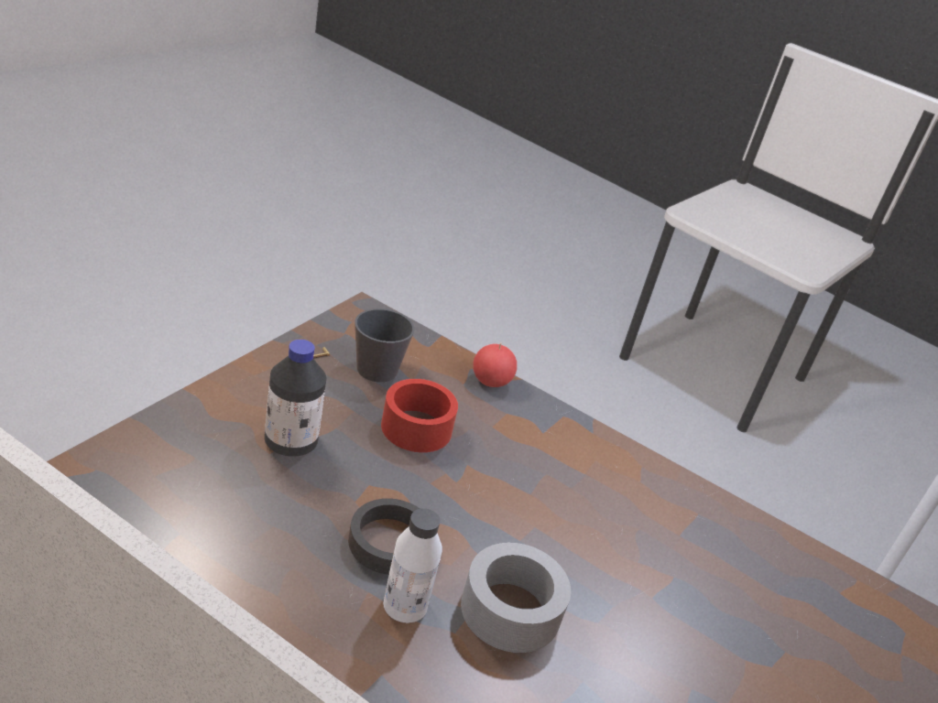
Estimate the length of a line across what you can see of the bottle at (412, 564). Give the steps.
Actual size ≈ 4.6 cm
Edge pixels: (392, 560), (436, 570)
Size in the image = √((436 - 392)² + (570 - 560)²) = 45 px
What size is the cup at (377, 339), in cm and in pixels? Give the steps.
Actual size ≈ 10.5 cm
Edge pixels: (363, 377), (390, 310)
Size in the image = √((390 - 363)² + (377 - 310)²) = 72 px
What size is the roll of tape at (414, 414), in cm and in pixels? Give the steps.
Actual size ≈ 9.1 cm
Edge pixels: (384, 408), (453, 422)
Size in the image = √((453 - 384)² + (422 - 408)²) = 70 px
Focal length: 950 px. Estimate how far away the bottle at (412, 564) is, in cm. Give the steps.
Distance = focal length × actual size / size in the image = 950 × 4.6 / 45 = 97.1 cm
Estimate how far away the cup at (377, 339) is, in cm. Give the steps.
Distance = focal length × actual size / size in the image = 950 × 10.5 / 72 = 138.5 cm
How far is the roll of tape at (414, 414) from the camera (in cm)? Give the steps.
Distance = focal length × actual size / size in the image = 950 × 9.1 / 70 = 123.5 cm
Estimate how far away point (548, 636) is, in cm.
101.9
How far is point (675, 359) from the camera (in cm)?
273.1
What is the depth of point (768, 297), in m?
3.158
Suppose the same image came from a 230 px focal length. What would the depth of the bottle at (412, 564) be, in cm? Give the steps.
Distance = focal length × actual size / size in the image = 230 × 4.6 / 45 = 23.5 cm
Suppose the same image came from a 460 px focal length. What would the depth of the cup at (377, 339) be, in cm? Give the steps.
Distance = focal length × actual size / size in the image = 460 × 10.5 / 72 = 67.1 cm
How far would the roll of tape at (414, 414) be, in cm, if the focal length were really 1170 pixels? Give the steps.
Distance = focal length × actual size / size in the image = 1170 × 9.1 / 70 = 152.1 cm
